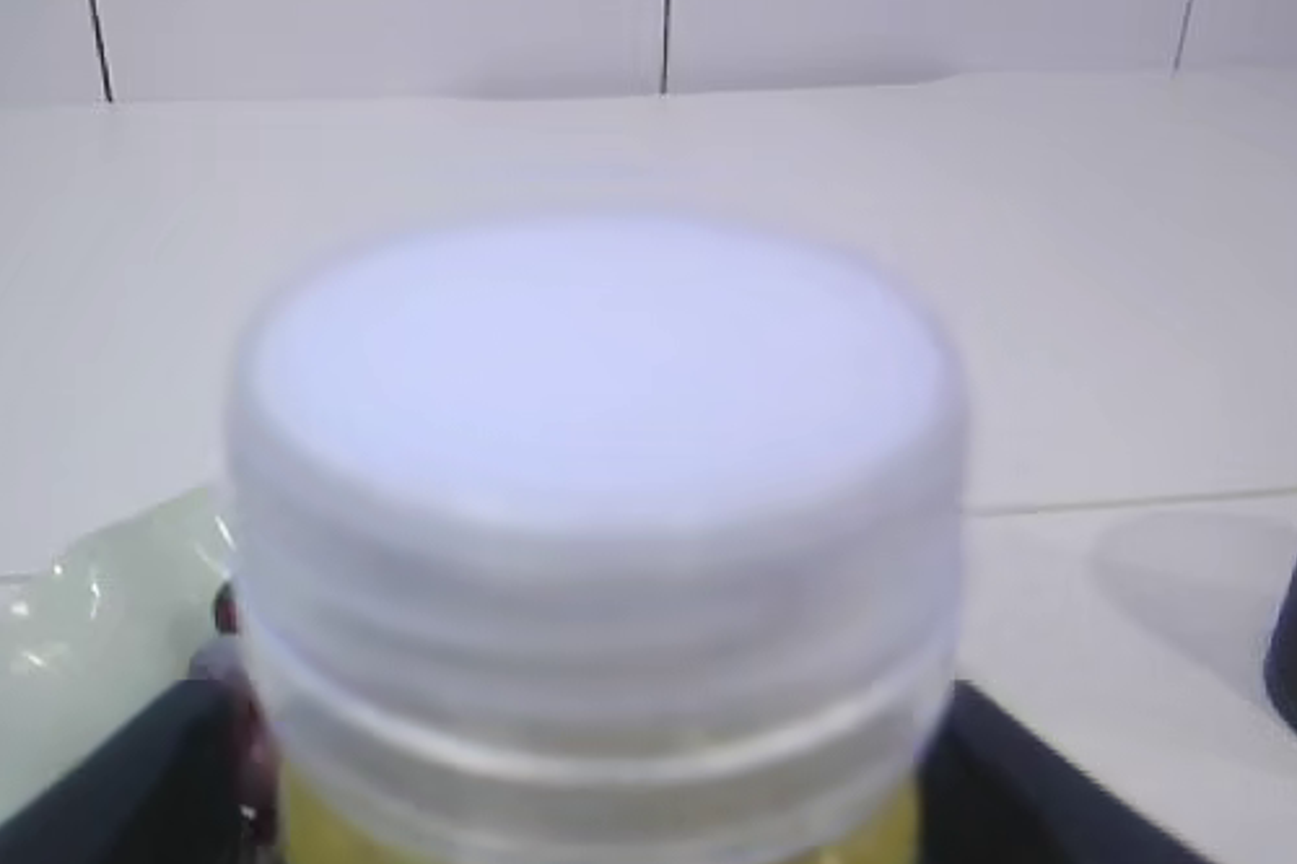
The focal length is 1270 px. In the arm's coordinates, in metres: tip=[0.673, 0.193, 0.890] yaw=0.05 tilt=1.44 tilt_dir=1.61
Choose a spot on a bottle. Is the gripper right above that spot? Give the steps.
Bottle: at (535, 777)
Where the gripper would land: (564, 765)
Error right in the image ≈ -0.003 m
Error up in the image ≈ -0.040 m
Image right, in the arm's axes = (cos(yaw), sin(yaw)) = (cos(0.05), sin(0.05)) = (0.999, 0.050)
Image up, in the arm's axes = (-sin(yaw), cos(yaw)) = (-0.050, 0.999)
Move = error right * image right + error up * image up = -0.003 * (0.999, 0.050) + (-0.040) * (-0.050, 0.999) = (-0.001, -0.040) m
Goal = tip + move = (0.673, 0.193) + (-0.001, -0.040) = (0.672, 0.153) m
Distance to move = sqrt((-0.001)^2 + (-0.040)^2) = 0.040 m
Lined up (within 0.02 m)? 0.040 >= 0.02, so no
